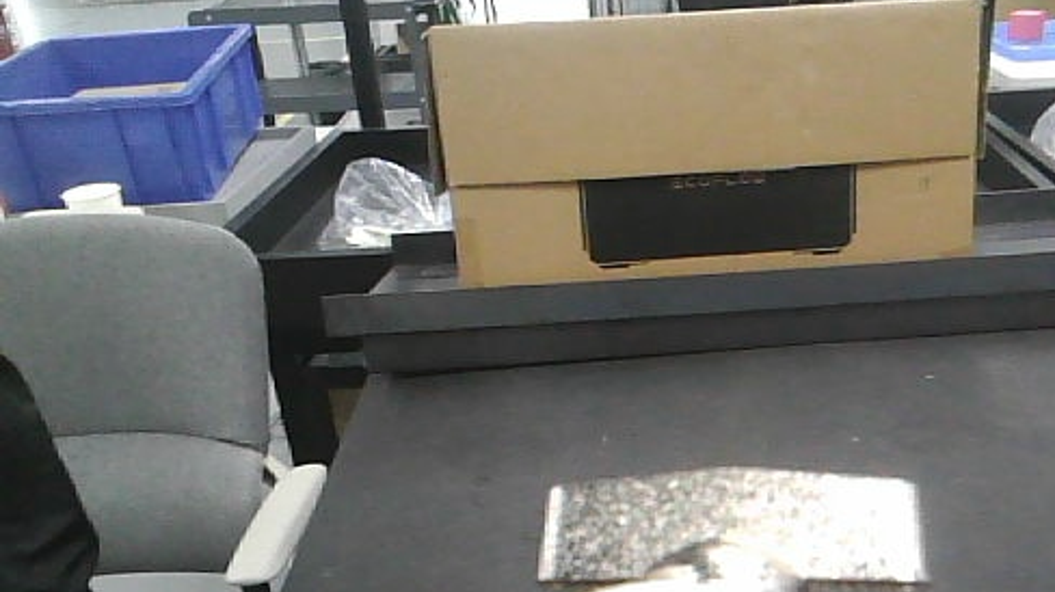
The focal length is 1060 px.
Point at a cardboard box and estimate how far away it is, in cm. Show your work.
Pixel: (746, 139)
Edges: (444, 158), (975, 126)
Apparent span = sqrt((975 - 444)^2 + (158 - 126)^2) = 532 px
True span ≈ 45.0 cm
Depth = focal length * true span / apparent span = 1060 * 45.0 / 532 = 89.7 cm
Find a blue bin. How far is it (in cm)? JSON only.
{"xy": [169, 148], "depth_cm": 139.7}
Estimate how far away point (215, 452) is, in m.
1.15
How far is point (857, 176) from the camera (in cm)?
92.1
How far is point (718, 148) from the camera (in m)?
0.90
